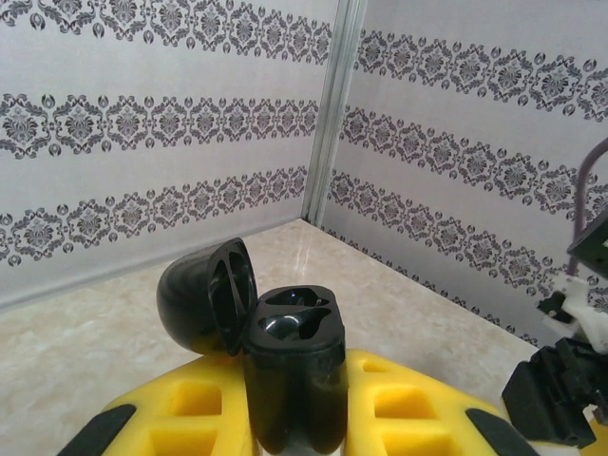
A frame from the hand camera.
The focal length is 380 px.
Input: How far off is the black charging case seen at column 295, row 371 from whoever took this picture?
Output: 6.3cm
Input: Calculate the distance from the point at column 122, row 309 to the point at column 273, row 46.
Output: 45.8cm
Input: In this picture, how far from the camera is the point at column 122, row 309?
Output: 46.7cm
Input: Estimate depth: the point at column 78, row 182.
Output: 47.2cm
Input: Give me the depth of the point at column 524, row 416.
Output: 28.1cm
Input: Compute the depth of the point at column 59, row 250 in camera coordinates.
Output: 48.8cm
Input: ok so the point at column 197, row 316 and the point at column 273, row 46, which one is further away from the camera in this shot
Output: the point at column 273, row 46
